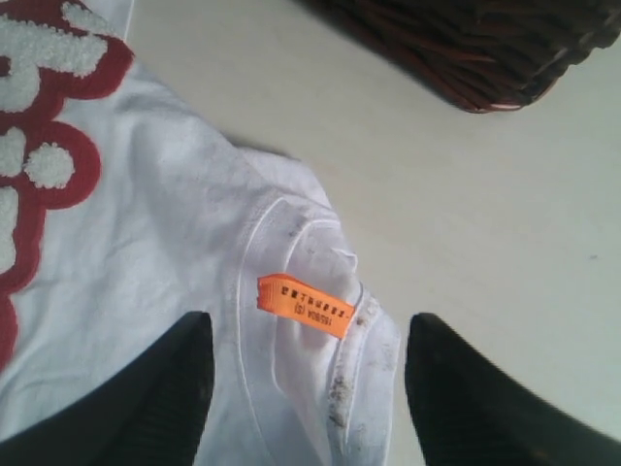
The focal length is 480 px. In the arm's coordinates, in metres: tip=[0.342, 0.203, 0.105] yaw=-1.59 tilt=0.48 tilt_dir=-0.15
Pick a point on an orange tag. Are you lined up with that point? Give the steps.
Orange tag: pixel (285, 296)
Spot straight below the gripper: (294, 317)
Error right in the image ≈ -0.004 m
Error up in the image ≈ 0.009 m
Image right, in the arm's axes = (cos(yaw), sin(yaw)) = (cos(-1.59), sin(-1.59)) = (-0.019, -1.000)
Image up, in the arm's axes = (-sin(yaw), cos(yaw)) = (1.000, -0.019)
Move = error right * image right + error up * image up = -0.004 * (-0.019, -1.000) + 0.009 * (1.000, -0.019) = (0.009, 0.004) m
New position = tip + move = (0.342, 0.203) + (0.009, 0.004) = (0.351, 0.207) m
Distance to move = sqrt(0.009^2 + 0.004^2) = 0.010 m
Lined up (within 0.02 m)? 0.010 < 0.02, so yes
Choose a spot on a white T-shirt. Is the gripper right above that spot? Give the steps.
White T-shirt: pixel (188, 217)
Spot straight below the gripper: (294, 317)
Error right in the image ≈ -0.054 m
Error up in the image ≈ 0.046 m
Image right, in the arm's axes = (cos(yaw), sin(yaw)) = (cos(-1.59), sin(-1.59)) = (-0.019, -1.000)
Image up, in the arm's axes = (-sin(yaw), cos(yaw)) = (1.000, -0.019)
Move = error right * image right + error up * image up = -0.054 * (-0.019, -1.000) + 0.046 * (1.000, -0.019) = (0.047, 0.053) m
New position = tip + move = (0.342, 0.203) + (0.047, 0.053) = (0.389, 0.256) m
Distance to move = sqrt(0.047^2 + 0.053^2) = 0.071 m
Lined up (within 0.02 m)? 0.071 >= 0.02, so no
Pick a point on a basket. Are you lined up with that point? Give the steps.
Basket: pixel (492, 55)
Spot straight below the gripper: (294, 317)
Error right in the image ≈ 0.085 m
Error up in the image ≈ 0.117 m
Image right, in the arm's axes = (cos(yaw), sin(yaw)) = (cos(-1.59), sin(-1.59)) = (-0.019, -1.000)
Image up, in the arm's axes = (-sin(yaw), cos(yaw)) = (1.000, -0.019)
Move = error right * image right + error up * image up = 0.085 * (-0.019, -1.000) + 0.117 * (1.000, -0.019) = (0.115, -0.087) m
New position = tip + move = (0.342, 0.203) + (0.115, -0.087) = (0.457, 0.116) m
Distance to move = sqrt(0.115^2 + (-0.087)^2) = 0.144 m
Lined up (within 0.02 m)? 0.144 >= 0.02, so no
